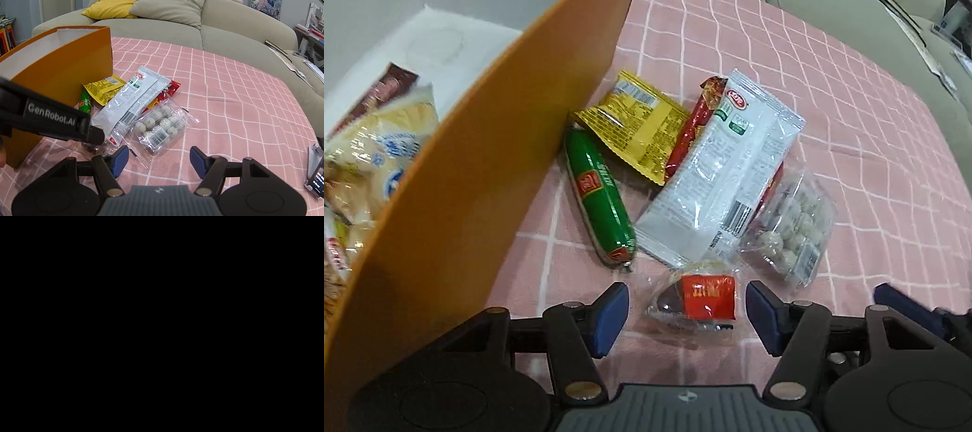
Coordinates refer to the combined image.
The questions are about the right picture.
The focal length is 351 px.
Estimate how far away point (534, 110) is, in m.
0.13
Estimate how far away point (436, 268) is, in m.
0.09
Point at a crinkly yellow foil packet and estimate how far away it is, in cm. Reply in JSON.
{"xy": [633, 122], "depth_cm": 21.3}
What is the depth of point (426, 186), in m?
0.07
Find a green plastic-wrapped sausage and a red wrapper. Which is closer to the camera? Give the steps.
Green plastic-wrapped sausage: pixel (598, 197), depth ≈ 18.4 cm
Red wrapper: pixel (695, 122), depth ≈ 23.3 cm
Compare the depths: 18.4 < 23.3
Answer: green plastic-wrapped sausage
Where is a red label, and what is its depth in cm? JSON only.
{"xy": [701, 302], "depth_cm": 13.9}
